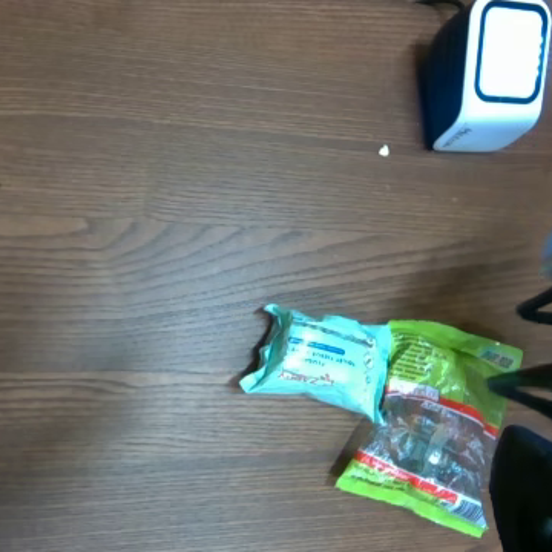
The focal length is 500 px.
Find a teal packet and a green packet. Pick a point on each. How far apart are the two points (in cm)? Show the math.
Teal packet: at (322, 354), depth ≈ 38.9 cm
Green packet: at (422, 462), depth ≈ 40.7 cm
Gap across the image ≈ 12.5 cm
Depth gap = 40.7 - 38.9 = 1.8 cm
Total distance = √(gap across the image² + depth gap²) = √(12.5² + 1.8²) = 12.6 cm
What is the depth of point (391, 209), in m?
0.477
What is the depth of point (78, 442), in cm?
38.2
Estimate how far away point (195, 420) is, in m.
0.405
